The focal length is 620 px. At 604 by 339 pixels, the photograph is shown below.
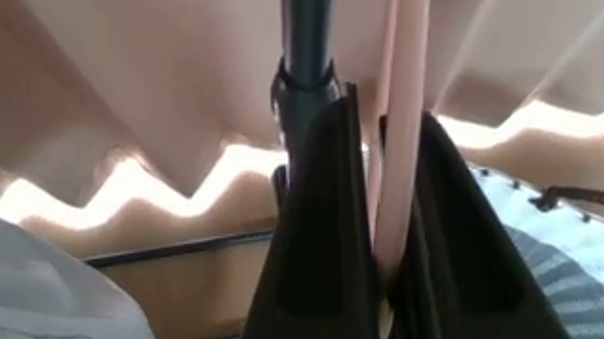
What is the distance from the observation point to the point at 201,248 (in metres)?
1.073

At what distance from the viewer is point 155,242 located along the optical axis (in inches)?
42.25

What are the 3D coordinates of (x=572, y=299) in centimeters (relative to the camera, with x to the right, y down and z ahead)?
(37.0, 17.8, 83.1)

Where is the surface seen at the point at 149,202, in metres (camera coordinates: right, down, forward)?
(-0.262, 0.057, 1.084)

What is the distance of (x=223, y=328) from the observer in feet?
3.438

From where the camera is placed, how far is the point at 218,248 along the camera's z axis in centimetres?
107.5

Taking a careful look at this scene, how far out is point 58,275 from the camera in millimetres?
522

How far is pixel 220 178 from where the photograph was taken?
1.103 metres

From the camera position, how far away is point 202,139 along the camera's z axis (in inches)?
38.67

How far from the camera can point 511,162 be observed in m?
1.112

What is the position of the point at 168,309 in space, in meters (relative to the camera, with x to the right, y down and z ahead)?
(-0.220, 0.233, 1.049)

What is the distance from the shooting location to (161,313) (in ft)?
3.431
